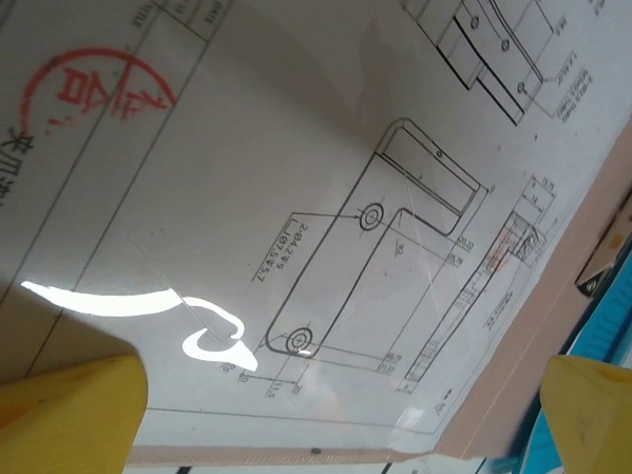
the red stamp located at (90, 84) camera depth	0.07 meters
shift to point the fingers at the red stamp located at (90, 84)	left by 0.04 meters, up by 0.06 meters
